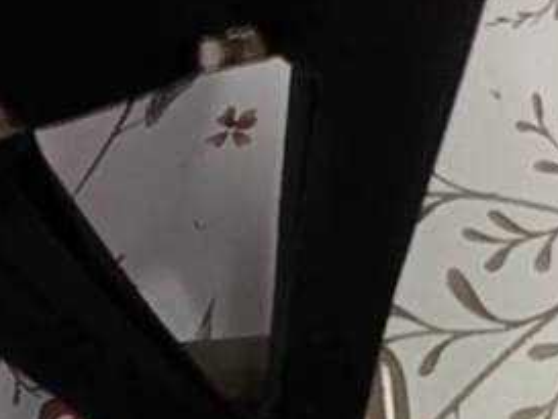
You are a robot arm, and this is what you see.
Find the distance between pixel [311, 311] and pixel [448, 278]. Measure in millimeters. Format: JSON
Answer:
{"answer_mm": 64}
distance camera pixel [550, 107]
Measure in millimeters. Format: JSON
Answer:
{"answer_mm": 139}
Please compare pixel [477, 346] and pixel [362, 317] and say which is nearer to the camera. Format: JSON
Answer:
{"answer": "pixel [362, 317]"}
